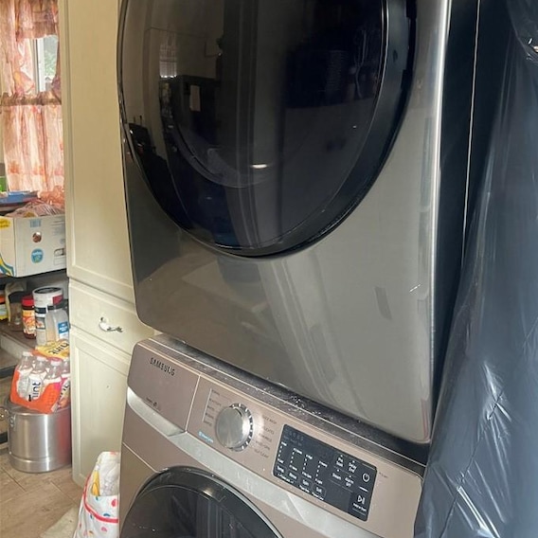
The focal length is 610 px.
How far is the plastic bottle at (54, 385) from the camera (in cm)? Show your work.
Edge pixels: (54, 359), (50, 412)
Real span ≈ 18.9 cm
Span in pixels = sqrt((54 - 50)^2 + (412 - 359)^2) = 53 px
Depth = focal length * real span / span in pixels = 610 * 18.9 / 53 = 217.5 cm
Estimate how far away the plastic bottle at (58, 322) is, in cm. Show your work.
Edge pixels: (57, 304), (58, 342)
Real span ≈ 14.9 cm
Span in pixels = sqrt((58 - 57)^2 + (342 - 304)^2) = 38 px
Depth = focal length * real span / span in pixels = 610 * 14.9 / 38 = 239.2 cm
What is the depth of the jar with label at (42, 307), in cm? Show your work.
Edge pixels: (39, 287), (43, 344)
Real span ≈ 22.3 cm
Span in pixels = sqrt((43 - 39)^2 + (344 - 287)^2) = 57 px
Depth = focal length * real span / span in pixels = 610 * 22.3 / 57 = 238.6 cm
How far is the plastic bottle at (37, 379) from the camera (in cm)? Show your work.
Edge pixels: (39, 356), (34, 401)
Real span ≈ 15.9 cm
Span in pixels = sqrt((39 - 34)^2 + (401 - 356)^2) = 45 px
Depth = focal length * real span / span in pixels = 610 * 15.9 / 45 = 215.5 cm
